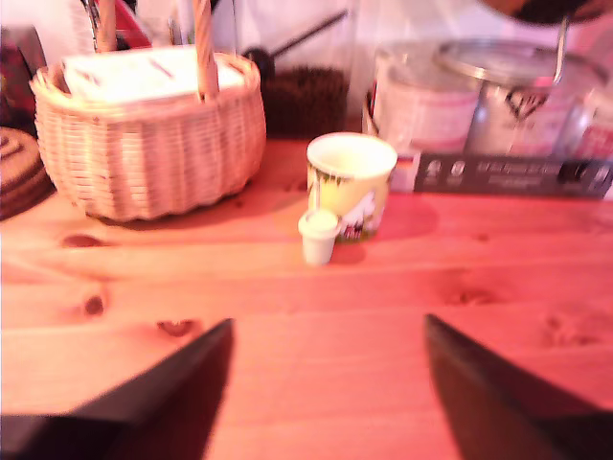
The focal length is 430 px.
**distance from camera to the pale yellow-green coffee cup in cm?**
About 43.7 centimeters

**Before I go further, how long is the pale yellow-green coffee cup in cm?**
About 10.6 centimeters

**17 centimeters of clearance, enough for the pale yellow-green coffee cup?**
Yes

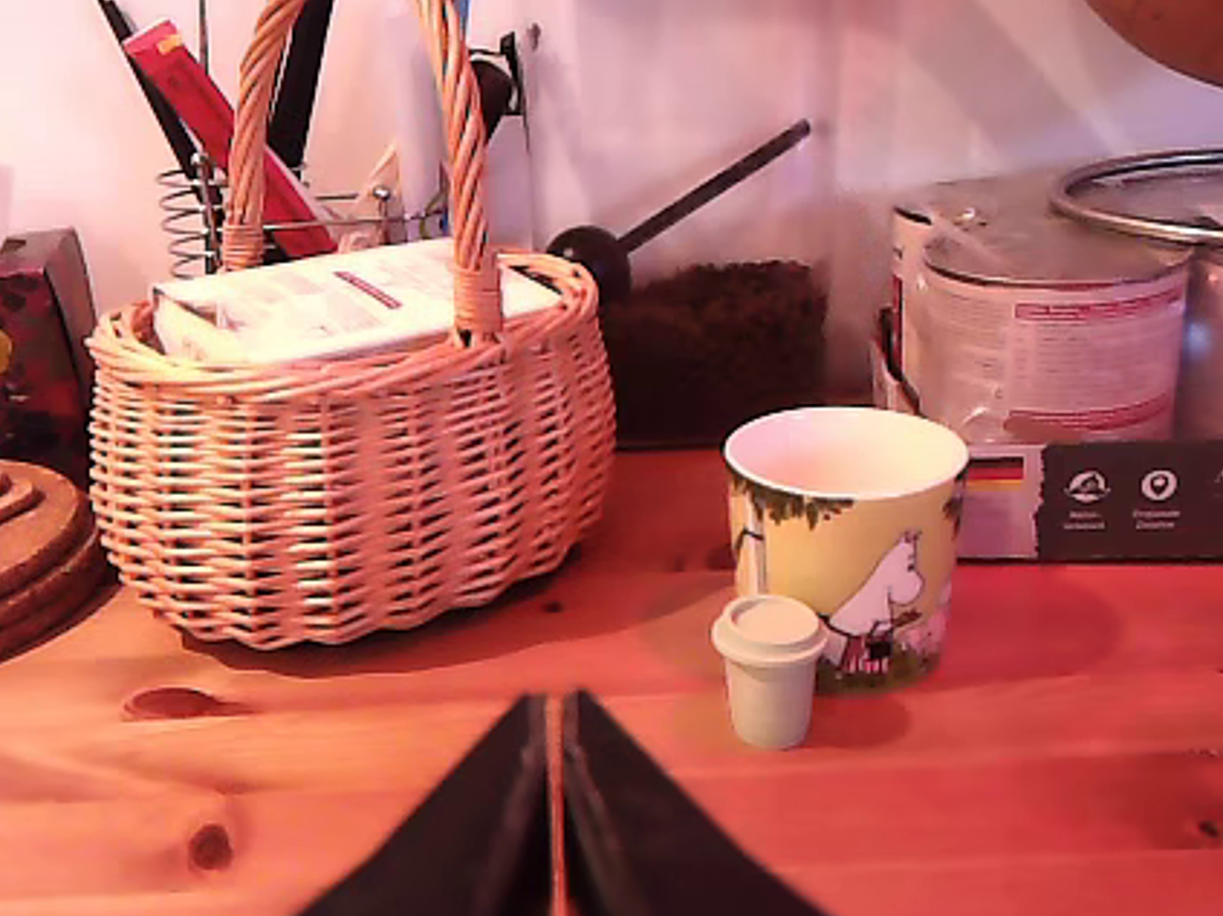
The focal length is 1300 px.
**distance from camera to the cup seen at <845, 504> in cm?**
About 40.7 centimeters

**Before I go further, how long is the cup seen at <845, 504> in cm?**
About 10.3 centimeters

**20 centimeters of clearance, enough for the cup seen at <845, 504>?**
Yes

